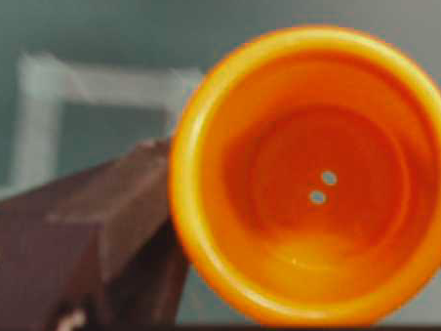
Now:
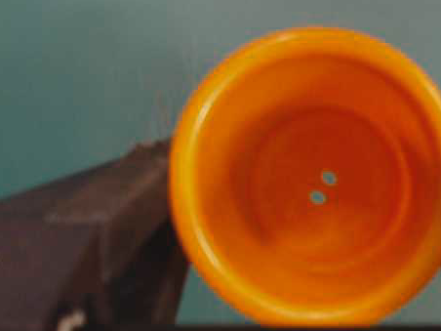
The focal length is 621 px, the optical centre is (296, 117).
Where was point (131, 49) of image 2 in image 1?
out of view
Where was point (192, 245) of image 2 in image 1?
moved
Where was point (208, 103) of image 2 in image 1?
moved
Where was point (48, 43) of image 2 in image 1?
out of view
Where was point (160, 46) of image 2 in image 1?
out of view
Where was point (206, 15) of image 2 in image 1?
out of view
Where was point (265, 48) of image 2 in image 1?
moved
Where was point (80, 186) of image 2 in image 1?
on the gripper
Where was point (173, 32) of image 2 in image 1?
out of view
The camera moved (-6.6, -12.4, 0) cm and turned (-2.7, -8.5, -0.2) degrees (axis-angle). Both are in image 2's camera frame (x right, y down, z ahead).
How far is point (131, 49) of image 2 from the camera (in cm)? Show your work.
Same point in image 1: out of view, so can't triangulate
Depth ≈ 25.8 cm
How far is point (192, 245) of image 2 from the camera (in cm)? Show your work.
Same point in image 1: it moved, so can't triangulate
Depth ≈ 11.0 cm
